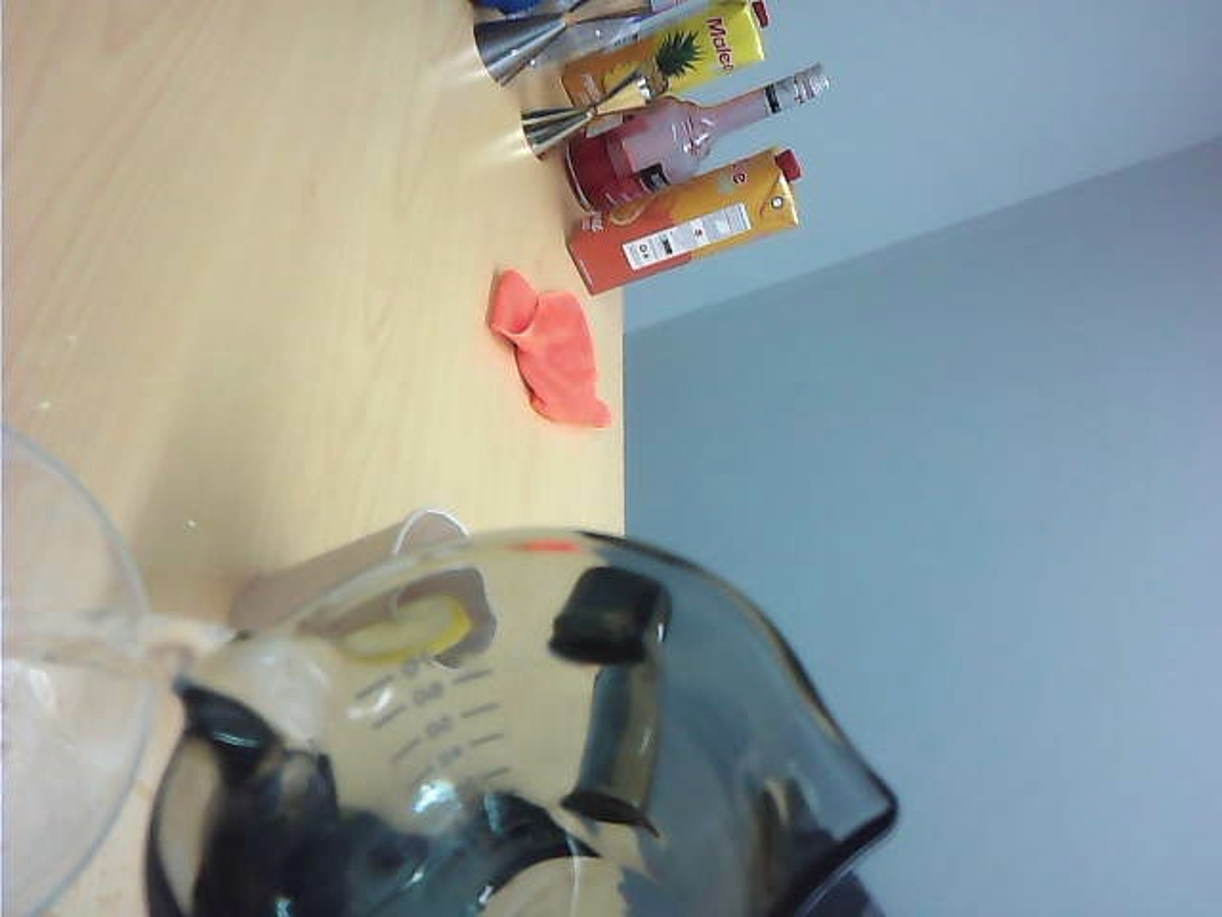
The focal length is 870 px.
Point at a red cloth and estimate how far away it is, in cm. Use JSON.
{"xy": [545, 325], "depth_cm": 73.2}
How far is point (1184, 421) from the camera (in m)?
1.77
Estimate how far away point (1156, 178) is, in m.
2.17
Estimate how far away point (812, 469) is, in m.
2.07
